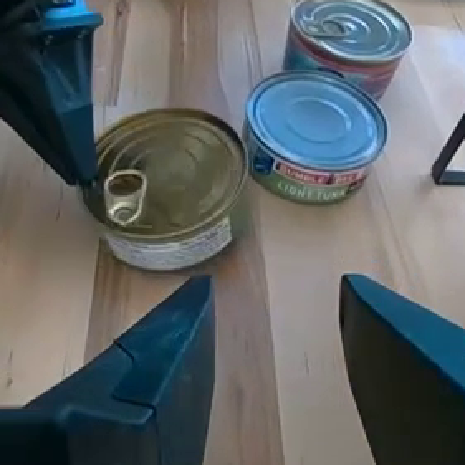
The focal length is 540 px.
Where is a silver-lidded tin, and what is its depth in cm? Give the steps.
Location: (348, 32)
Opposite edges: (290, 20), (401, 57)
Size in pixels = sqrt((401 - 290)^2 + (57 - 20)^2) = 117 px
Actual size: about 7.7 cm
Distance from the camera = focal length * actual size / size in pixels = 540 * 7.7 / 117 = 35.5 cm
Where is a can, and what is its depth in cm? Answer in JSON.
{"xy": [315, 128], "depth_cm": 31.2}
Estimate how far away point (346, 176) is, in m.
0.30
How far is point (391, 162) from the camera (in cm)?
34.8
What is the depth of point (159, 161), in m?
0.27
